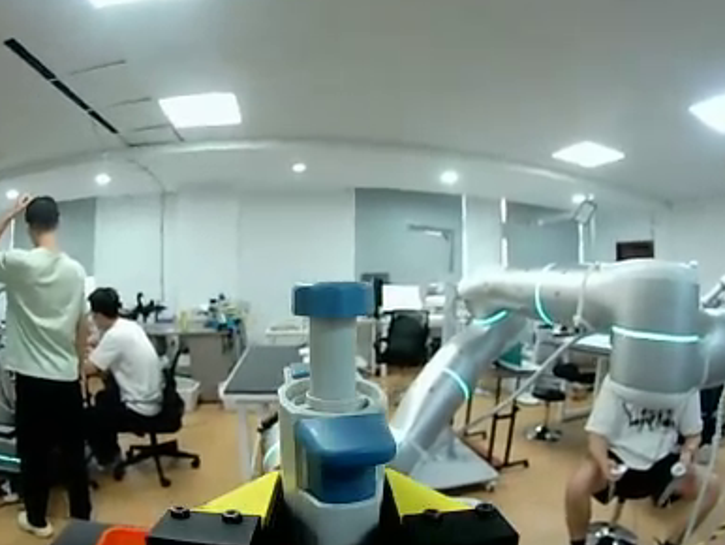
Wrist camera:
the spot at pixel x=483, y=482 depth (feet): 6.9
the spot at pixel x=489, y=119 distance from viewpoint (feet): 10.6
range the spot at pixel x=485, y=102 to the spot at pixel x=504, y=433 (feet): 8.9
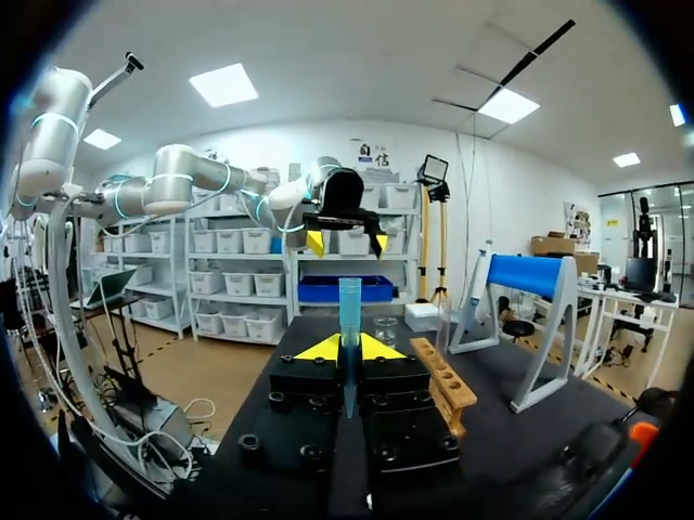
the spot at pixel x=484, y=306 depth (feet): 8.5
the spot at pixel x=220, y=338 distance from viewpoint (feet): 6.6
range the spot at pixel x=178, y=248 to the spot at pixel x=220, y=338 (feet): 3.8
